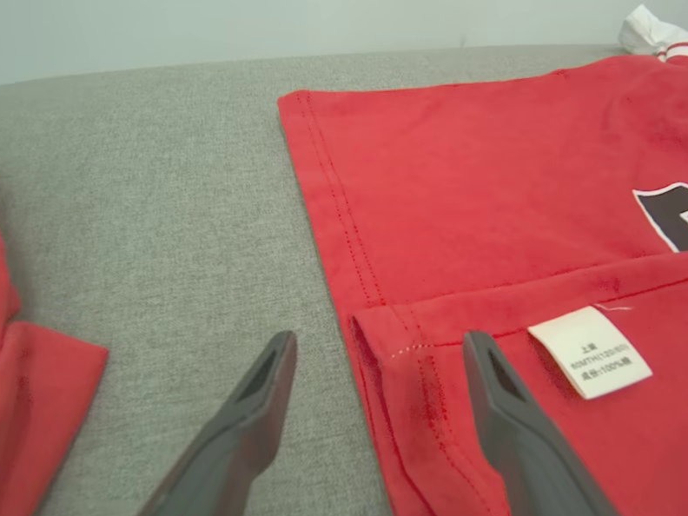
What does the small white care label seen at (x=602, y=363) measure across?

It's about 1.1 inches across.

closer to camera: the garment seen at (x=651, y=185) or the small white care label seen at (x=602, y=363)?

It's the small white care label.

